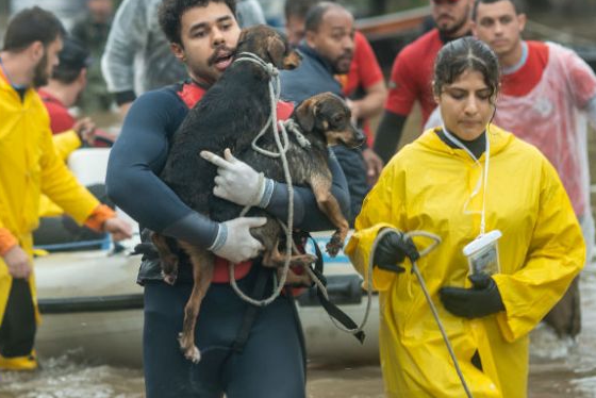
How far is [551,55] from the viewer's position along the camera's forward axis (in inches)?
570

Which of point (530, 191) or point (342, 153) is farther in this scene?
point (342, 153)

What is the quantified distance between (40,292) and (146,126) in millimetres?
7215

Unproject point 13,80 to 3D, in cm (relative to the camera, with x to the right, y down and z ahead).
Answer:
(-138, -58, 1411)

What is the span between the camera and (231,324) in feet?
28.9

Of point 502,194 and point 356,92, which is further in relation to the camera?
point 356,92

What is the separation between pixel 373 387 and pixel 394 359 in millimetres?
5617

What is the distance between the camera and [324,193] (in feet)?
29.1

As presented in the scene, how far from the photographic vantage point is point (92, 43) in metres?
38.8

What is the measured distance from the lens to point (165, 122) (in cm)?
895

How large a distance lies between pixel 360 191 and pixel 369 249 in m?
5.27

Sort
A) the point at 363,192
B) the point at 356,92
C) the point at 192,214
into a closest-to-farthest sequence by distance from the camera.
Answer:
the point at 192,214 → the point at 363,192 → the point at 356,92

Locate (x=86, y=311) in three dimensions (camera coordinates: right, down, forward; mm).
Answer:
(-1143, 608, 15737)

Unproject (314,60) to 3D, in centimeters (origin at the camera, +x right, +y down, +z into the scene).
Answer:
(8, -71, 1481)

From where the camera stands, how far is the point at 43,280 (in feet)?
52.8

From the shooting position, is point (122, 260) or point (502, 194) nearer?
point (502, 194)

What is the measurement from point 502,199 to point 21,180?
522 cm

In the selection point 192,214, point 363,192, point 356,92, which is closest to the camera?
point 192,214

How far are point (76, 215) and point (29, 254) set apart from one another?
1.13 feet

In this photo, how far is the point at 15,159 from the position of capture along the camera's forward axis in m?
14.1

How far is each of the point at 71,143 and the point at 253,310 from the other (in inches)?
340

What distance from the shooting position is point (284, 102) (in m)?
9.30

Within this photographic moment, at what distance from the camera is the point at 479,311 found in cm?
926
